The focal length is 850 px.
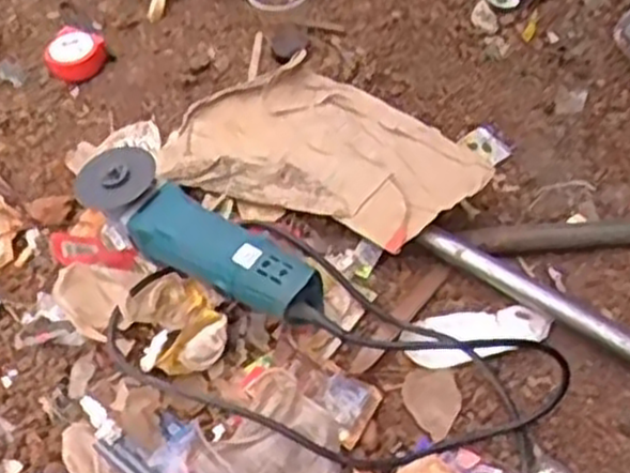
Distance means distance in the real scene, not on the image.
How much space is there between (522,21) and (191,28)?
40.6cm

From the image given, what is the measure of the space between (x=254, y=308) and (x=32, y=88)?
1.427 feet

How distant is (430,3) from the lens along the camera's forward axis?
1.069 m

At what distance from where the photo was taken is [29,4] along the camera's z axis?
108.2 cm

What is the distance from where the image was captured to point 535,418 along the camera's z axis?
0.695 meters

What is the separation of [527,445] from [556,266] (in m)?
0.193

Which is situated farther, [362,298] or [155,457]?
[362,298]

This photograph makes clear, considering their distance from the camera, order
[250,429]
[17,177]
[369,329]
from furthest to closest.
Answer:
[17,177] → [369,329] → [250,429]

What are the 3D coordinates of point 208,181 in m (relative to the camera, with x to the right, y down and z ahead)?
(-0.108, -0.056, 0.864)

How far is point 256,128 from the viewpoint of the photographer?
35.35 inches

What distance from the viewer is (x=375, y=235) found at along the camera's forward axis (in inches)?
30.83

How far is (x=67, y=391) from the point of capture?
28.84 inches

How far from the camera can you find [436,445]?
26.90 inches

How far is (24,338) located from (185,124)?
0.973 ft

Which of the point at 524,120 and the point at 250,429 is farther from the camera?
the point at 524,120

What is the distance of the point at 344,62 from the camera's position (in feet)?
3.205

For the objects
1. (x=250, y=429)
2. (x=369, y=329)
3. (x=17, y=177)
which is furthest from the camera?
(x=17, y=177)

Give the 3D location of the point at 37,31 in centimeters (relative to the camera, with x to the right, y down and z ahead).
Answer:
(-33.7, -25.0, 104.7)

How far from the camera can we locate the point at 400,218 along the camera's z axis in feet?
2.552

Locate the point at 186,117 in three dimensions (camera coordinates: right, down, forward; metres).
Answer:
(-0.141, -0.131, 0.942)

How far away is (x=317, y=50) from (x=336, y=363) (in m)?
0.422

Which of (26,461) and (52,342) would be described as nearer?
(26,461)

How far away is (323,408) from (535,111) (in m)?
0.450
